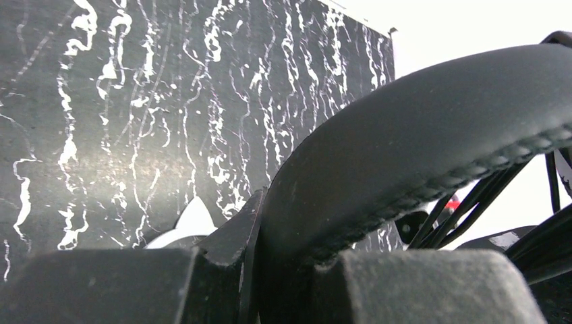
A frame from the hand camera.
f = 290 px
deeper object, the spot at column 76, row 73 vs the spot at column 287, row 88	spot at column 287, row 88
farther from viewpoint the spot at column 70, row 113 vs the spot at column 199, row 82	spot at column 199, row 82
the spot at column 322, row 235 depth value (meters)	0.062
